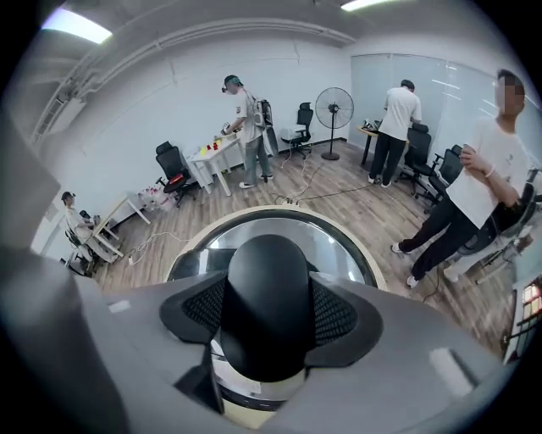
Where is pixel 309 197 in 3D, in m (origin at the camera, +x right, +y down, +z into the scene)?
(0.590, -0.212, 1.841)

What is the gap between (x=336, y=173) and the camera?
217.0cm

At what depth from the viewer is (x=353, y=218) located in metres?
1.46

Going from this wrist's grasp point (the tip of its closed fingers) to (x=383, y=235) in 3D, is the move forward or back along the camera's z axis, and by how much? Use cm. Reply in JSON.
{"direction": "forward", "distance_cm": 110.6}

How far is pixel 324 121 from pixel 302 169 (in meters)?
1.10

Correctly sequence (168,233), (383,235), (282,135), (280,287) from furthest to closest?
(282,135) → (168,233) → (383,235) → (280,287)

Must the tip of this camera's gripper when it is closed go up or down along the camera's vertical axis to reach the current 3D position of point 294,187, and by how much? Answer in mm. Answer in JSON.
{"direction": "up", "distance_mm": 455}

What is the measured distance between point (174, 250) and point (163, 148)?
6.453 feet

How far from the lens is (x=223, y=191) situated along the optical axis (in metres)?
2.40

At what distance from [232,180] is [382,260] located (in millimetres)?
2751

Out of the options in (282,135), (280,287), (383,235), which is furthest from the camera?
(282,135)

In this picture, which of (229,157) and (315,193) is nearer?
(315,193)

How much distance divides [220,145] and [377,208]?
8.651 feet

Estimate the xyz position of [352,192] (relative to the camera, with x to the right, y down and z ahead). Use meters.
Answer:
(1.280, -0.298, 1.761)

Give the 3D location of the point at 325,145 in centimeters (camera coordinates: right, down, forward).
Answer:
(155.7, -186.3, 316.6)

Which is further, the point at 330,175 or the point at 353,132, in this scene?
the point at 353,132

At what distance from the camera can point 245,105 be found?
127.3 cm

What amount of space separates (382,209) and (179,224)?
3.23m

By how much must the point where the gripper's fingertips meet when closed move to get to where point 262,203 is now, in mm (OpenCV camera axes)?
(-96, -180, 1824)

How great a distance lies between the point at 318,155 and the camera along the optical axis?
2.75m

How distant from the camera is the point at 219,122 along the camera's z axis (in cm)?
216.0

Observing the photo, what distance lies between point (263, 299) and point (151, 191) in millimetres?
3282

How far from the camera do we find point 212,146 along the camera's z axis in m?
2.04

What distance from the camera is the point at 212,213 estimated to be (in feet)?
6.60

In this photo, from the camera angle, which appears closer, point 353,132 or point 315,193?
point 315,193

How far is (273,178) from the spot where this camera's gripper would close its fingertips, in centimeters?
235.8

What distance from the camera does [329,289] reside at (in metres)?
0.07
